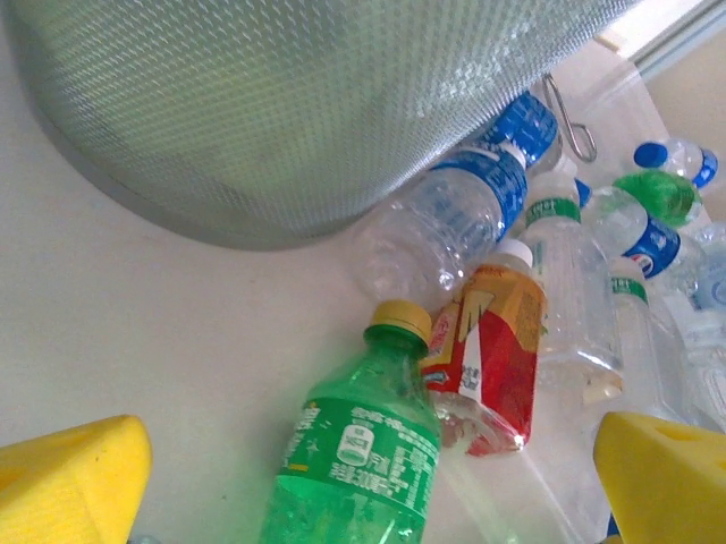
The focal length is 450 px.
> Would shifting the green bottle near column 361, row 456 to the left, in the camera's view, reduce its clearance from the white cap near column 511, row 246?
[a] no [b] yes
a
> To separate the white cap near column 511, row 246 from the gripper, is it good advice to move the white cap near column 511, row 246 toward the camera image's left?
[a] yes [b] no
b
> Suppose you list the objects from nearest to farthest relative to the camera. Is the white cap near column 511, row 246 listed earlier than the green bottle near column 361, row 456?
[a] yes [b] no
b
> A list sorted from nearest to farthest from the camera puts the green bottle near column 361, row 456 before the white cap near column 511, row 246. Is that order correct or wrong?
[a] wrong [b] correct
b
